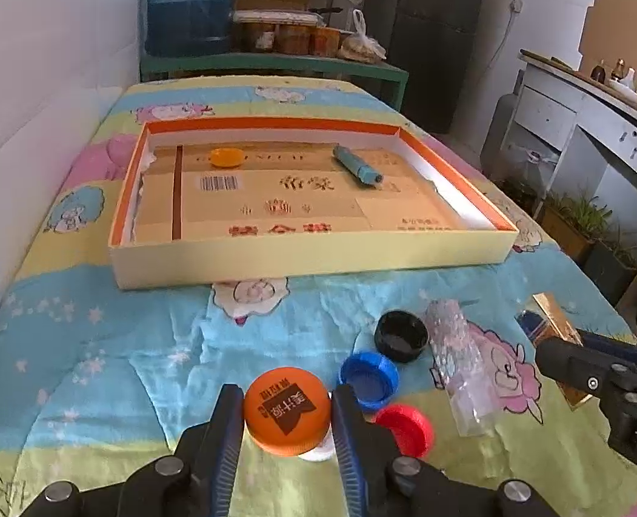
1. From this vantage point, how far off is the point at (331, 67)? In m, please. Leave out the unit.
1.019
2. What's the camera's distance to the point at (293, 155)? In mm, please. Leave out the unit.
387
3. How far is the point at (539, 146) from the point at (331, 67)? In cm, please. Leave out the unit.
97.7
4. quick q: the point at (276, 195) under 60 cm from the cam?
Yes.
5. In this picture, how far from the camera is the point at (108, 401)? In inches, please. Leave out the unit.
5.8
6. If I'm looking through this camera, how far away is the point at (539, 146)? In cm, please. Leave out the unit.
136.5
